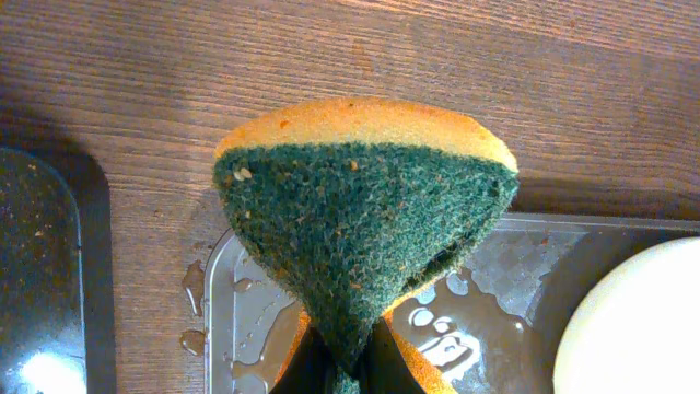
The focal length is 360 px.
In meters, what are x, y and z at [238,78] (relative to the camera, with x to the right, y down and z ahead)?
(-0.056, -0.059, 0.175)

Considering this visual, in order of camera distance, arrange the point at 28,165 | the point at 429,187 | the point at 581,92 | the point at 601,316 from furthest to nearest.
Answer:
1. the point at 601,316
2. the point at 581,92
3. the point at 28,165
4. the point at 429,187

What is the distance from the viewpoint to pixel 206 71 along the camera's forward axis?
0.172 m

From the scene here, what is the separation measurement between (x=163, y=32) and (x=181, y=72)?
19 mm

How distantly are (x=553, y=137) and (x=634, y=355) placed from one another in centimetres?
17.9

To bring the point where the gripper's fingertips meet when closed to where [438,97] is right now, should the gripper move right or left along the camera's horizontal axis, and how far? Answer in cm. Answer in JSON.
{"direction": "right", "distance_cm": 4.8}

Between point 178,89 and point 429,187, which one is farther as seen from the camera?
point 178,89

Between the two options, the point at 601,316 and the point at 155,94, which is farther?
the point at 601,316

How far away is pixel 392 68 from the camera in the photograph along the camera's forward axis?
18.6 cm

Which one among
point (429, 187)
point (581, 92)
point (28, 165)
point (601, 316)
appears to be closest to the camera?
point (429, 187)

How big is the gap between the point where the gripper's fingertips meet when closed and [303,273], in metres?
0.030

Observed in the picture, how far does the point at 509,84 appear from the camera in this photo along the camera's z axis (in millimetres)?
198

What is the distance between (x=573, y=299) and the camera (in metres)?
0.241

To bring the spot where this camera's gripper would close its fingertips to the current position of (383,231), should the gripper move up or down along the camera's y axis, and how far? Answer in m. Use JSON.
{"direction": "up", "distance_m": 0.027}

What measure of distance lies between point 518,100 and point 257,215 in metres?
0.182

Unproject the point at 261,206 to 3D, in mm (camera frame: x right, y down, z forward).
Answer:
(-18, 2, 71)

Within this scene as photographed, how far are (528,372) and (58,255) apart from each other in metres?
0.300

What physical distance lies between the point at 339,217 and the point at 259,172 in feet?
0.058

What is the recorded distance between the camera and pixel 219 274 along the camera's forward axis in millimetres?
196

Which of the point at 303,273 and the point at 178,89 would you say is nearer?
the point at 303,273

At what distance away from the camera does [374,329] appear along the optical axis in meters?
0.076

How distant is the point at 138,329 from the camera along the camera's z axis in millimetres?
197

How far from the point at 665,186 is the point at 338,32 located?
9.19 inches

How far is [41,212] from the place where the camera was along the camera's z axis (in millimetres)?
174

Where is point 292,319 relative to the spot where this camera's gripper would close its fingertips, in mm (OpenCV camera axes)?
(-34, 38, 114)

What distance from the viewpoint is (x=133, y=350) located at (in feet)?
0.654

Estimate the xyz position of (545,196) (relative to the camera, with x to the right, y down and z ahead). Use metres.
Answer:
(0.120, -0.001, 0.219)
